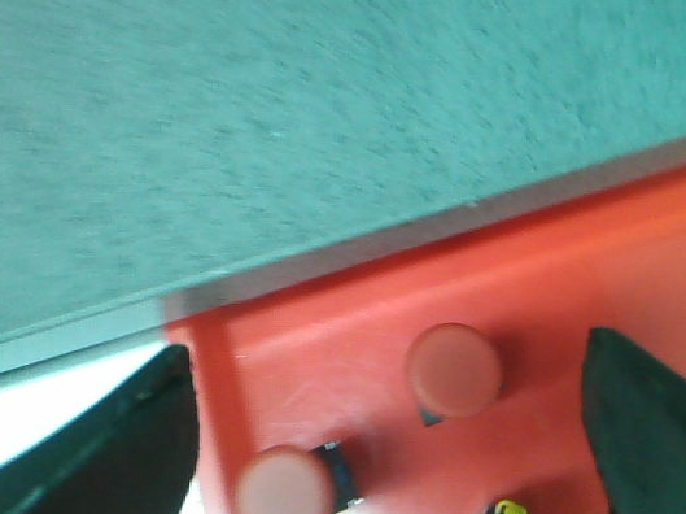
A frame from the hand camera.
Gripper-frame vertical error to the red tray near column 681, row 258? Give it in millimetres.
67 down
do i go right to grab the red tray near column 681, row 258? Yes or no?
yes
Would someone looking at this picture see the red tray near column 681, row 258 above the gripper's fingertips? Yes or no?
yes
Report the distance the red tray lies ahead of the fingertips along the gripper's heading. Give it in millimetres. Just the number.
199
